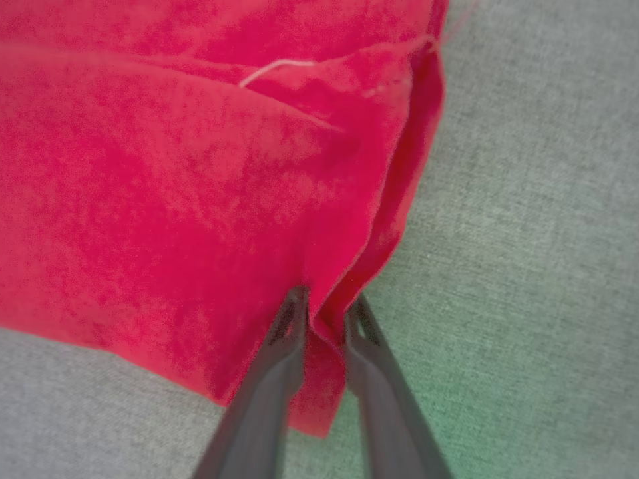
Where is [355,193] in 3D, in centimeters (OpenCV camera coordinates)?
(1.0, -1.2, 8.9)

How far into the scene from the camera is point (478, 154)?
0.100 meters

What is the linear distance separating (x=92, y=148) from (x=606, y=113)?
15.5 centimetres

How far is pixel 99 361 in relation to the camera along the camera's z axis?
10.3 cm

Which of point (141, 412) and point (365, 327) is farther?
point (141, 412)

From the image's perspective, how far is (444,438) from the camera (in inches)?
4.00

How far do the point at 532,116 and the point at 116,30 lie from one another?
126 mm

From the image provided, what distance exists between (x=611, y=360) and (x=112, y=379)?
0.156 m

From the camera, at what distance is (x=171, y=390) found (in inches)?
4.06

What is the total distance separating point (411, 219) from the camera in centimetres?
10.0

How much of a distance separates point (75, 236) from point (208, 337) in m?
0.049

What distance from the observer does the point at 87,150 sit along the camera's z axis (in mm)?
94

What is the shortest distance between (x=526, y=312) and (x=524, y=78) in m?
0.072

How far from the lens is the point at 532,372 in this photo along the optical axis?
100mm

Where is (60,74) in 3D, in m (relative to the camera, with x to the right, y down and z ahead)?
(-0.072, -0.046, 0.090)

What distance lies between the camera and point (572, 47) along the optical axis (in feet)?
0.332

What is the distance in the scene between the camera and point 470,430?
101mm

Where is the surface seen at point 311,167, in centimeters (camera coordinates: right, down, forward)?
(-0.2, -2.0, 9.1)

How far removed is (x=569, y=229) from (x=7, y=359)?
182 mm
